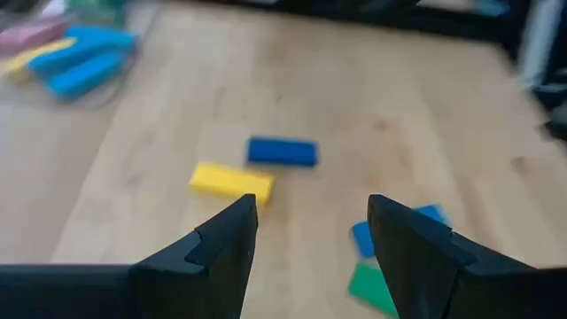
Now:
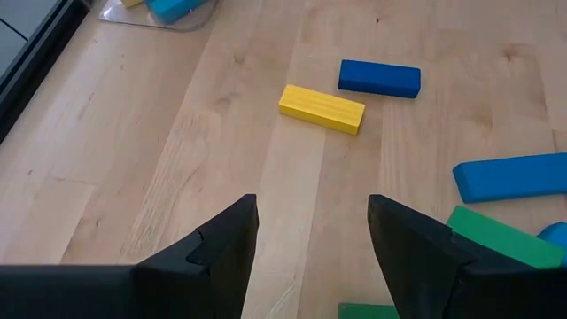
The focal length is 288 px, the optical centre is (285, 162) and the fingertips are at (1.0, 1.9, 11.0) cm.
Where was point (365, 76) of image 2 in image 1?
[271, 150]
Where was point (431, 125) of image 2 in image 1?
[330, 191]
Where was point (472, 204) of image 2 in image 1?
[370, 259]
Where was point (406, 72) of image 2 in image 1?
[304, 146]
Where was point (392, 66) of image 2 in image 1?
[292, 140]
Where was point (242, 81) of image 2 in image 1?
[151, 159]
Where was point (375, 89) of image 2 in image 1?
[280, 161]
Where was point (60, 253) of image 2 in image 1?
out of view
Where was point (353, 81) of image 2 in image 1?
[261, 154]
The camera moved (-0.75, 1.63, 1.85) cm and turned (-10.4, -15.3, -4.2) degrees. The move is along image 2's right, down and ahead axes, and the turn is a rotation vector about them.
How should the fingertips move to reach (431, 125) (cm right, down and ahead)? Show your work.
In image 1: (330, 191)
Lens distortion: small
Corrected for the turn = (330, 191) rotated by (10.4, 15.3, 4.2) degrees = (414, 145)
Shift in y = 145 - 125 = 20 px
Pixels from centre = 145 - 162 = -17 px
Depth = (focal length * move down - pixels from centre * move ahead) / shift = (288 * 1.63 - (-17) * 1.85) / 20 = (469.44 - (-31.45)) / 20 = 500.89 / 20 = 25.0 cm
Right of the camera = (x - centre x) * depth / focal length = (431 - 285) * 25.0 / 288 = 12.7 cm
Down from the camera = (y - centre y) * depth / focal length = (125 - 162) * 25.0 / 288 = -3.2 cm
From the fingertips = (right, down, depth) - fingertips = (12.7, -3.2, 25.0) - (1.0, 1.9, 11.0) = (11.7, -5.1, 14.0) cm
Is that point where the fingertips would close? no
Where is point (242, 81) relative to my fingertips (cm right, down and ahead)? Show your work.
In image 1: (151, 159)
Lens distortion: small
Corrected for the turn = (151, 159) rotated by (10.4, 15.3, 4.2) degrees = (237, 102)
Shift in y = 102 - 81 = 21 px
Pixels from centre = 102 - 162 = -60 px
Depth = (focal length * move down - pixels from centre * move ahead) / shift = (288 * 1.63 - (-60) * 1.85) / 21 = (469.44 - (-111)) / 21 = 580.44 / 21 = 27.6 cm
Right of the camera = (x - centre x) * depth / focal length = (242 - 285) * 27.6 / 288 = -4.1 cm
Down from the camera = (y - centre y) * depth / focal length = (81 - 162) * 27.6 / 288 = -7.8 cm
From the fingertips = (right, down, depth) - fingertips = (-4.1, -7.8, 27.6) - (1.0, 1.9, 11.0) = (-5.1, -9.7, 16.6) cm
Is that point where the fingertips would close? no
